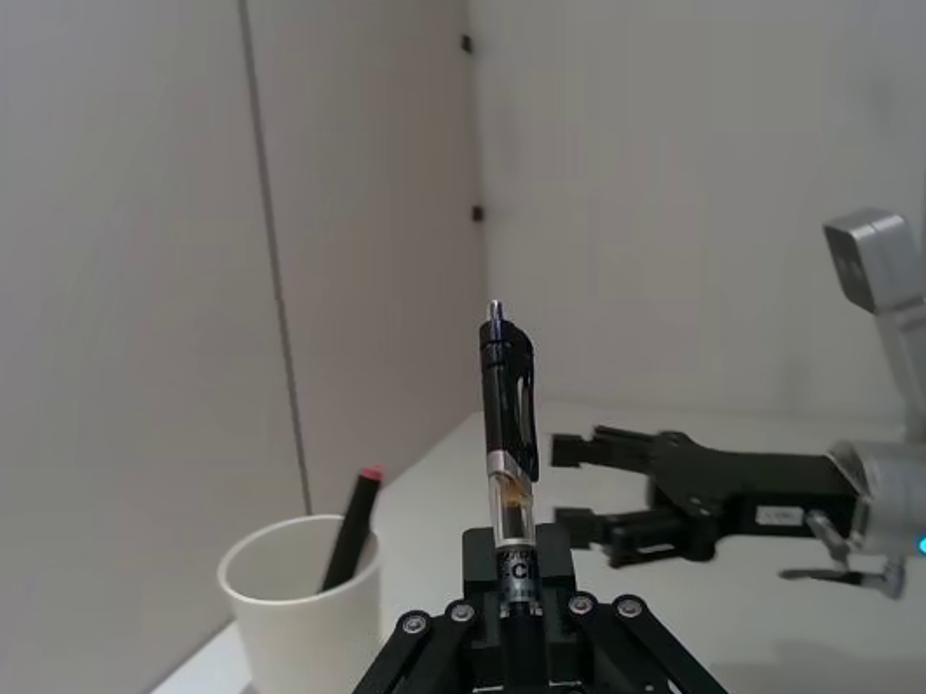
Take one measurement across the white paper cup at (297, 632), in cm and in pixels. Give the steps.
True size ≈ 6.9 cm
Endpoints: (246, 650), (380, 605)
Apparent size = sqrt((380 - 246)^2 + (650 - 605)^2) = 141 px
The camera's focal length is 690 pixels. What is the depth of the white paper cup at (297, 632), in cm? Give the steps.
Distance from the camera = focal length * true size / apparent size = 690 * 6.9 / 141 = 33.8 cm
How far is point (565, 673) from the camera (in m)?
0.143
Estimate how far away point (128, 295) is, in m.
0.407
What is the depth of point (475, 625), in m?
0.146
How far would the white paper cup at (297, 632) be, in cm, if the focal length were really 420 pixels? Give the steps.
Distance from the camera = focal length * true size / apparent size = 420 * 6.9 / 141 = 20.6 cm
